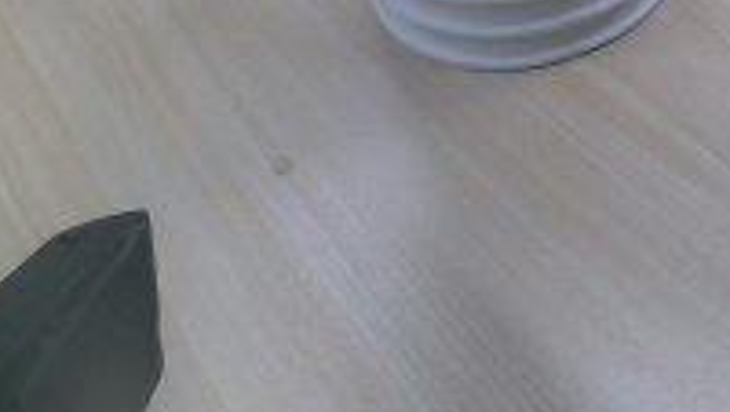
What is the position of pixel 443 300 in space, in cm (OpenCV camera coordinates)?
(1.7, 2.1, 17.4)

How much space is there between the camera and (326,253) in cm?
18.8

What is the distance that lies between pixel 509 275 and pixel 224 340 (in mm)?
66

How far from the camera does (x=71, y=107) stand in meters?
0.24

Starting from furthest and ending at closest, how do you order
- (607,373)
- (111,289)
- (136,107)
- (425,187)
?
(136,107), (425,187), (607,373), (111,289)

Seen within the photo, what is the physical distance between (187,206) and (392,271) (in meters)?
0.06

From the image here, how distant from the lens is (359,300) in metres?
0.18

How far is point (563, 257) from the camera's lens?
0.17m

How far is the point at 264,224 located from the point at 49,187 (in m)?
0.07

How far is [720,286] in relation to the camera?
161 millimetres

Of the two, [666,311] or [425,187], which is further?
[425,187]

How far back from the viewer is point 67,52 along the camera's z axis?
25.4cm

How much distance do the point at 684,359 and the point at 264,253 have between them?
97 mm

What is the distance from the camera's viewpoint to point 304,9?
239 millimetres

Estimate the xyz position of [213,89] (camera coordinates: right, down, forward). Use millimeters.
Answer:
(-43, -33, 228)

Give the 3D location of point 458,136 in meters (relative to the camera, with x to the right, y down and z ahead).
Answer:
(0.023, -0.017, 0.198)

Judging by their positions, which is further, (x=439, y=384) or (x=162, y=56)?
(x=162, y=56)

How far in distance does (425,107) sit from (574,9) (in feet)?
0.15

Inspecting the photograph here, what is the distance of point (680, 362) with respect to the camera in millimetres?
154

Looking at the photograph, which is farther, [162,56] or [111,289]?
[162,56]

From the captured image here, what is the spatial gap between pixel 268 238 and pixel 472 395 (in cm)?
6.4

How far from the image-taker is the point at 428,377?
0.17 m

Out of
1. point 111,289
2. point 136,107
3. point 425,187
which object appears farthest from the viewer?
point 136,107
